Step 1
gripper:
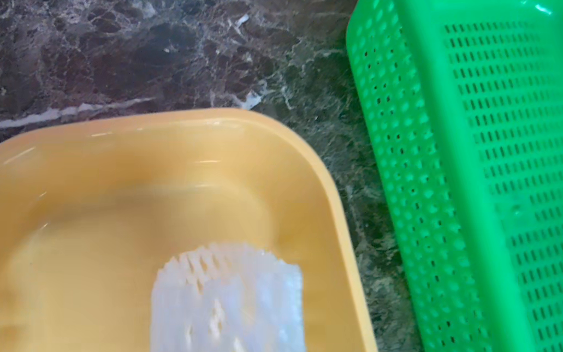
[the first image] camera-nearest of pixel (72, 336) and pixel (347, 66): pixel (72, 336)
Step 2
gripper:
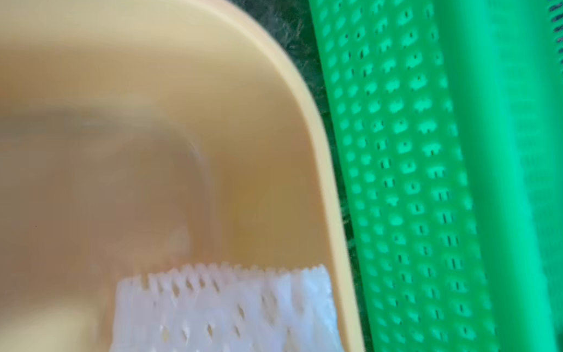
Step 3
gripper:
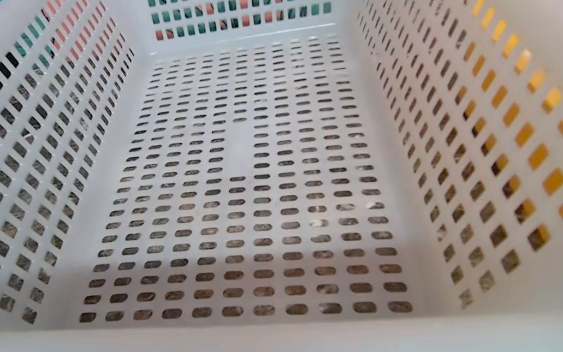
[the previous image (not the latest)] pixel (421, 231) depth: 0.143 meters
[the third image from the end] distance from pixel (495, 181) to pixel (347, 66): 0.128 meters
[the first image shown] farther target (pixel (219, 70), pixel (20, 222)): pixel (219, 70)
